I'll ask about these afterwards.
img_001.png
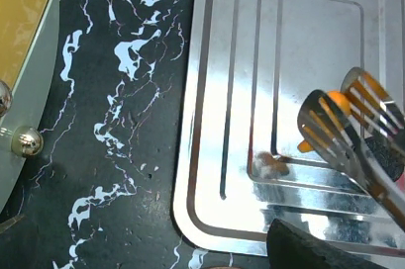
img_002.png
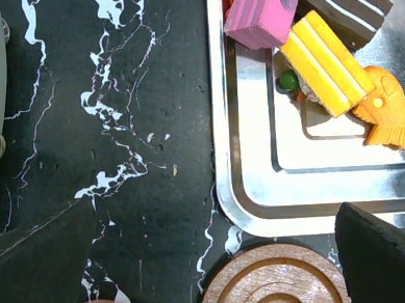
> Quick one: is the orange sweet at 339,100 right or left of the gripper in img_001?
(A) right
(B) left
A
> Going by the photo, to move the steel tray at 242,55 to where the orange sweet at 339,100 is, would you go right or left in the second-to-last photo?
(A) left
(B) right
B
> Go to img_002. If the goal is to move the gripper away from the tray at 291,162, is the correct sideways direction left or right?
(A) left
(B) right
A
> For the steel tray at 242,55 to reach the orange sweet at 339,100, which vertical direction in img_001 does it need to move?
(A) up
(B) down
B
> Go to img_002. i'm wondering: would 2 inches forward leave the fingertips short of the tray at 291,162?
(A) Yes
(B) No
A
